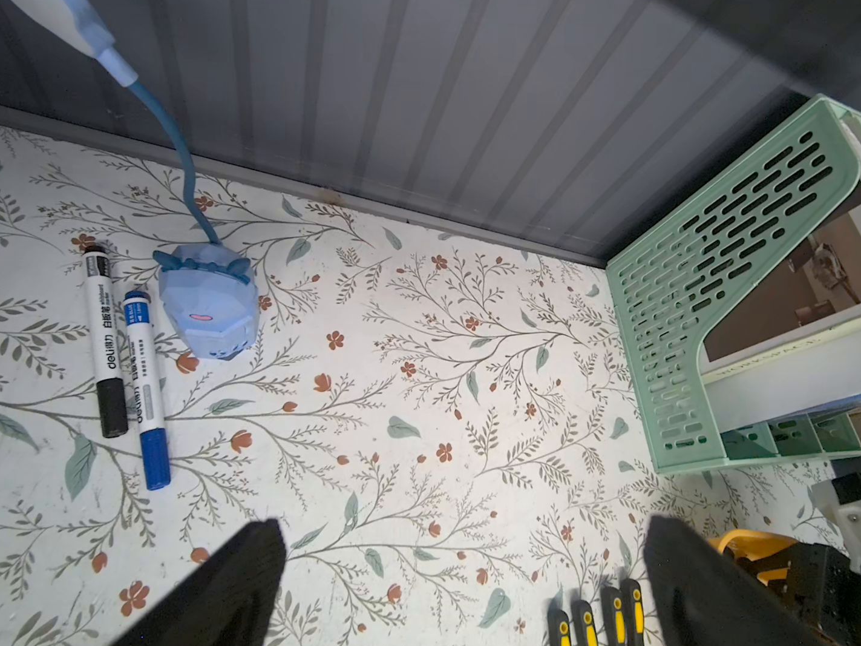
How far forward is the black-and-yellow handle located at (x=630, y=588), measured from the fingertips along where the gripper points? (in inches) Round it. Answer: 7 inches
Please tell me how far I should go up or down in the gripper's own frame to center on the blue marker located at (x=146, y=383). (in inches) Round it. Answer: 4 inches down
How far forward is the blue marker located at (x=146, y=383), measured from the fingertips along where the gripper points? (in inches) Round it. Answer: 7 inches
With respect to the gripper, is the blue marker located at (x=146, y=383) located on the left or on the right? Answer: left
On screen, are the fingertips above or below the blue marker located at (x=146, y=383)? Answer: below
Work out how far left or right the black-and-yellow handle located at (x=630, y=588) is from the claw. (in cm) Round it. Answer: 16 centimetres to the right
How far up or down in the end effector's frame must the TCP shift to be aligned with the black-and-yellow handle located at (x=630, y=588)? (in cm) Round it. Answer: 30 centimetres down
